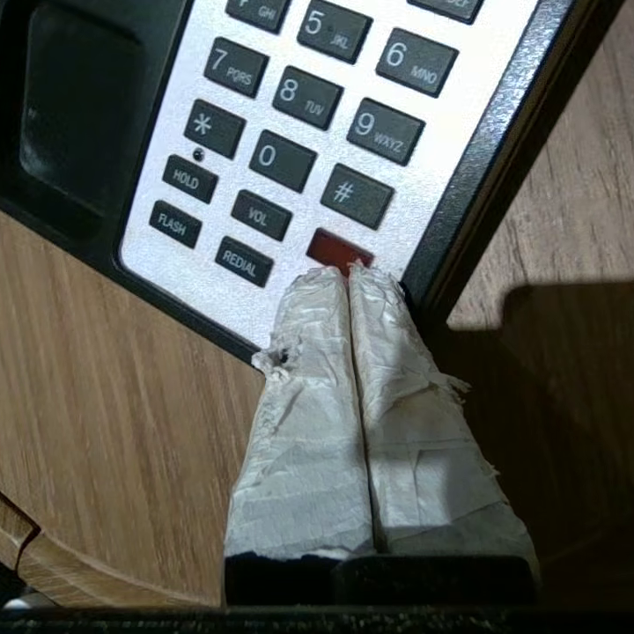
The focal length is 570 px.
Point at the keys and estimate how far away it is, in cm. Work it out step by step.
Location: (298, 109)
Edge pixels: (298, 119), (315, 76)
Apparent span = √((315 - 298)² + (119 - 76)²) = 46 px
Real span ≈ 1.0 cm
Depth = focal length × real span / apparent span = 570 × 1.0 / 46 = 12.4 cm
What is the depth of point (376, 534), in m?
0.075
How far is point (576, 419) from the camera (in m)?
0.144
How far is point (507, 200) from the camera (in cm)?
14.1
